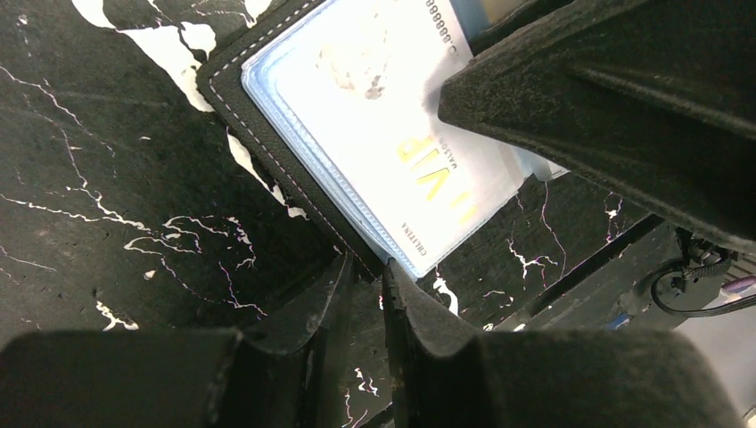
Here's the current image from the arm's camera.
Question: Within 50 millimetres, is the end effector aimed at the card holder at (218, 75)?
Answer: No.

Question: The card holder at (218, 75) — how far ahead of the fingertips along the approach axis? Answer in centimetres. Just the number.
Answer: 1.1

